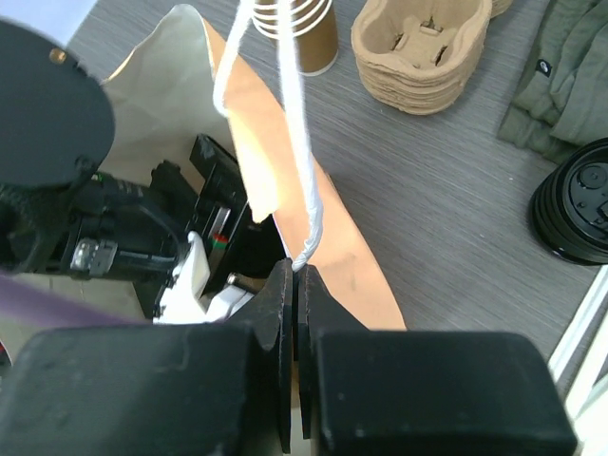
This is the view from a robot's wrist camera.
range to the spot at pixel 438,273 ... 14.5 inches.
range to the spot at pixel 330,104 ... 17.3 inches.
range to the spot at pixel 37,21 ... 24.2 inches.
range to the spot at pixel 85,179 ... 5.0 inches.
